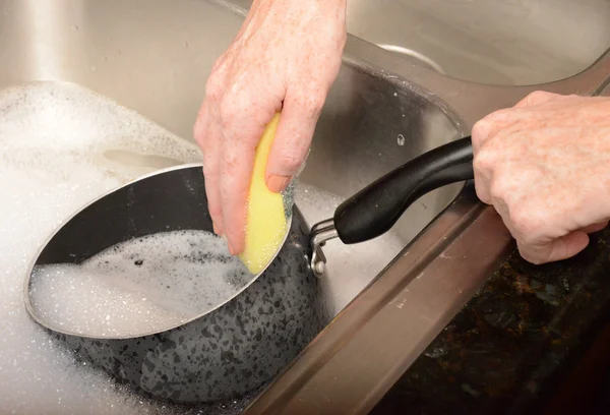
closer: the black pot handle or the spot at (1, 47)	the black pot handle
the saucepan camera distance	606 millimeters
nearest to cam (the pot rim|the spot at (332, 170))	the pot rim
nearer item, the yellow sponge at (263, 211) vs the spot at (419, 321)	the spot at (419, 321)
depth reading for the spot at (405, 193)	613 millimeters
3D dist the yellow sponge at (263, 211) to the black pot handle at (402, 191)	85 millimeters
